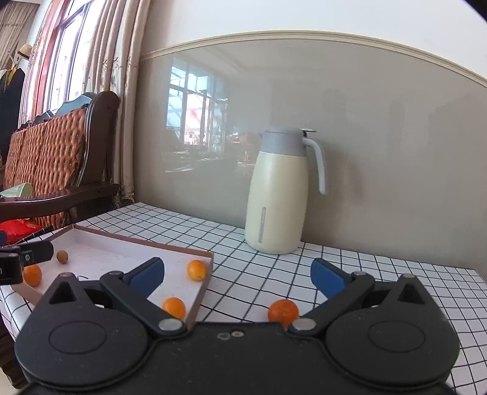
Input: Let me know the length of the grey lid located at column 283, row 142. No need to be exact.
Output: Taking its longest dimension, the grey lid located at column 283, row 142 measures about 84 mm.
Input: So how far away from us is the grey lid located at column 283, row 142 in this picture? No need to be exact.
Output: In camera coordinates, the grey lid located at column 283, row 142 has a depth of 438 mm.
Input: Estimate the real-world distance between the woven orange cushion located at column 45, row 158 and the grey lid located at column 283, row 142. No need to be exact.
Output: From the woven orange cushion located at column 45, row 158 to the grey lid located at column 283, row 142 it is 992 mm.
